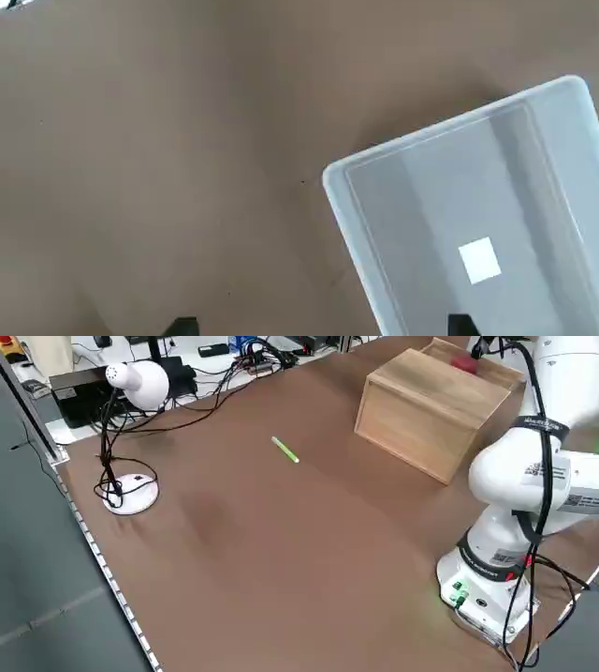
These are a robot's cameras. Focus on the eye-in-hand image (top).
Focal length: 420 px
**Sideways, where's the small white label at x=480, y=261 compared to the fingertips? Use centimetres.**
right: 15.2 centimetres

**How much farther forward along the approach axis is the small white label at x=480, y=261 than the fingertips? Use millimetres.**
308 millimetres

